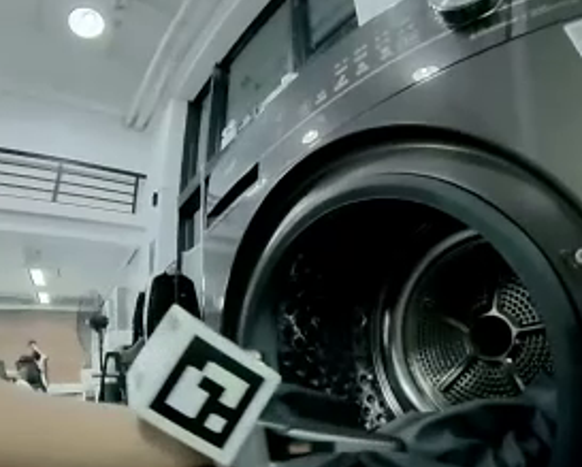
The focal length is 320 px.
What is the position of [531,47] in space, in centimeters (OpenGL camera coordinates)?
(16.3, 14.3, -18.2)

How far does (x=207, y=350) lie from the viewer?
17.9cm

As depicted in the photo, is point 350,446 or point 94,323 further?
point 94,323

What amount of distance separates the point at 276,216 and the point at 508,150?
26.8cm

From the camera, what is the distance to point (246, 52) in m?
4.107

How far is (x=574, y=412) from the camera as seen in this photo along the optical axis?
0.410 feet

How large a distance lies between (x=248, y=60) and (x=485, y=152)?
4365 millimetres

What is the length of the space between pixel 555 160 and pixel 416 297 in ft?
1.994

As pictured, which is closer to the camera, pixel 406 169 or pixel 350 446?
pixel 350 446

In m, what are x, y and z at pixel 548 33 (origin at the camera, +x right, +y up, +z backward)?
(0.173, 0.156, -0.174)

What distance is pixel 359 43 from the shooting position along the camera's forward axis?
12.74 inches

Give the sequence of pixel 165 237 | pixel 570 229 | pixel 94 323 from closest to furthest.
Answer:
pixel 570 229
pixel 94 323
pixel 165 237

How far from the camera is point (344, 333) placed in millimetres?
682

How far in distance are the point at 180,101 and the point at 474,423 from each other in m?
5.789

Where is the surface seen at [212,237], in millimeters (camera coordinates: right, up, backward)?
(-125, -5, -517)

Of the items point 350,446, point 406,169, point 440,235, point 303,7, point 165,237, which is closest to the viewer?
point 350,446

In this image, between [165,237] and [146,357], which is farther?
[165,237]

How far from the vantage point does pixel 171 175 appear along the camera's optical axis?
4.665 m

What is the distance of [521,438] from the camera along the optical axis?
0.193 meters

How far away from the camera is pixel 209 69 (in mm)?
4679

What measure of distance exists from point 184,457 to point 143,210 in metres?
5.550

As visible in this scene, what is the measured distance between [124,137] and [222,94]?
7.670 ft

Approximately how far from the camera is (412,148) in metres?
0.262
